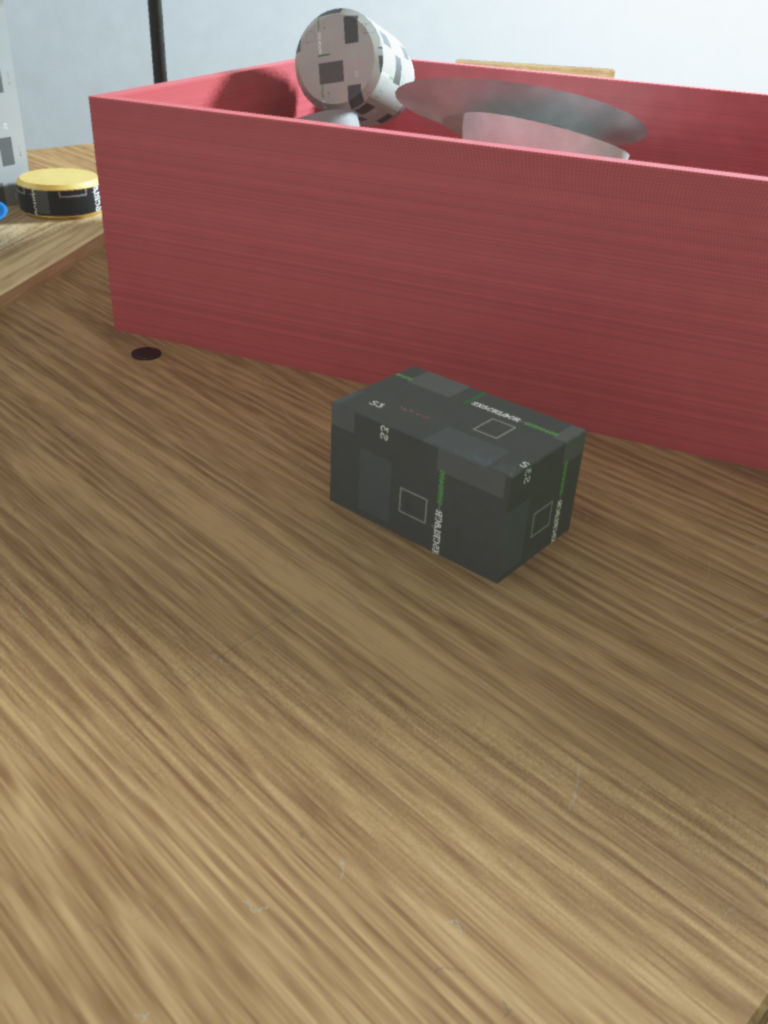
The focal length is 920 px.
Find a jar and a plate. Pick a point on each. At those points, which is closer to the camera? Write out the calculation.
Jar: pixel (352, 66), depth ≈ 78.9 cm
Plate: pixel (518, 104), depth ≈ 70.7 cm
Comparison: 70.7 < 78.9
Closer to the camera: plate
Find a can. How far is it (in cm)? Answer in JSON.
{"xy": [59, 194], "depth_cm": 92.4}
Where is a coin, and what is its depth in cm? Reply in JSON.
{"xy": [146, 353], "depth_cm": 68.7}
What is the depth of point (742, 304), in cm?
53.9
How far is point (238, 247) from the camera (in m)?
0.650
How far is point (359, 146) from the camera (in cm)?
58.2
